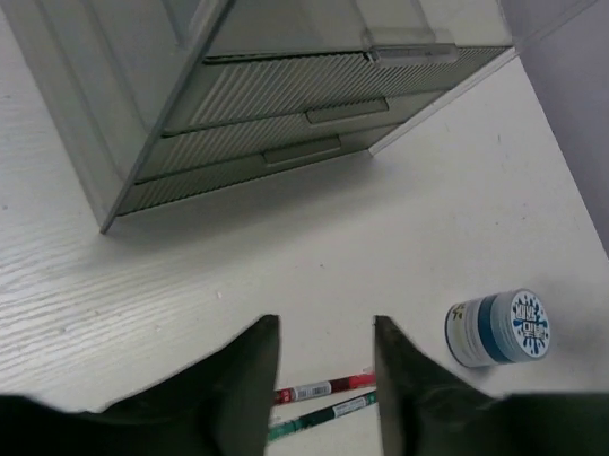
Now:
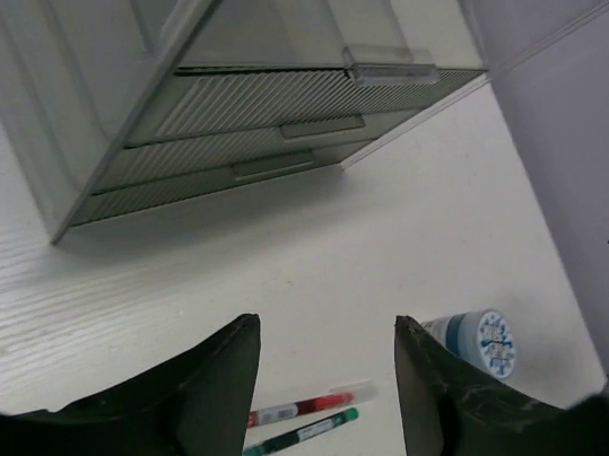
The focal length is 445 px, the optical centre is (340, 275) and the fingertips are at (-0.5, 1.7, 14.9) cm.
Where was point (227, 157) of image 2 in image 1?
[257, 144]
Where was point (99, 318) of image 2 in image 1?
[146, 300]
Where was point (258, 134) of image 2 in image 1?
[285, 121]
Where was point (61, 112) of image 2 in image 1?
[105, 108]
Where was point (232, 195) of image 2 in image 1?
[265, 183]
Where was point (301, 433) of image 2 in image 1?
[336, 410]
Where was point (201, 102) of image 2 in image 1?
[229, 90]
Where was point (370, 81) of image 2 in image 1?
[390, 63]
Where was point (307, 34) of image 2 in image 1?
[327, 18]
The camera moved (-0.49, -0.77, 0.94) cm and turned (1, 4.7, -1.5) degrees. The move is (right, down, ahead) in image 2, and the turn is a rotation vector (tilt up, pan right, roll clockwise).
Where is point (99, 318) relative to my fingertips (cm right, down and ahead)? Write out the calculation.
Match in image 1: (146, 300)
Lens distortion: small
Corrected for the turn = (146, 300) rotated by (-1, -4.7, 1.5) degrees = (100, 303)
Shift in y = 303 − 318 = -15 px
Pixels from centre = 303 − 275 = 28 px
Depth = (focal length × move down − pixels from centre × move ahead) ÷ shift = (445 × (-0.77) − 28 × 0.94) ÷ (-15) = (-342.65 − 26.32) ÷ (-15) = -368.97 ÷ (-15) = 24.6 cm
Right of the camera = (x − centre x) × depth ÷ focal length = (99 − 340) × 24.6 ÷ 445 = -13.3 cm
Down from the camera = (y − centre y) × depth ÷ focal length = (318 − 275) × 24.6 ÷ 445 = 2.4 cm
From the fingertips = (right, down, depth) − fingertips = (-13.3, 2.4, 24.6) − (-0.5, 1.7, 14.9) = (-12.8, 0.7, 9.7) cm
Is that point where the fingertips would close? no
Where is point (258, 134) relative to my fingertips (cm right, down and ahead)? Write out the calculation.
Match in image 1: (285, 121)
Lens distortion: small
Corrected for the turn = (285, 121) rotated by (-1, -4.7, 1.5) degrees = (252, 126)
Shift in y = 126 − 134 = -8 px, too small to triangulate
Depth by eye ≈ 22.2 cm
Right of the camera = (x − centre x) × depth ÷ focal length = (258 − 340) × 22.2 ÷ 445 = -4.1 cm
Down from the camera = (y − centre y) × depth ÷ focal length = (134 − 275) × 22.2 ÷ 445 = -7.0 cm
From the fingertips = (right, down, depth) − fingertips = (-4.1, -7.0, 22.2) − (-0.5, 1.7, 14.9) = (-3.6, -8.7, 7.3) cm
Is that point where the fingertips would close? no
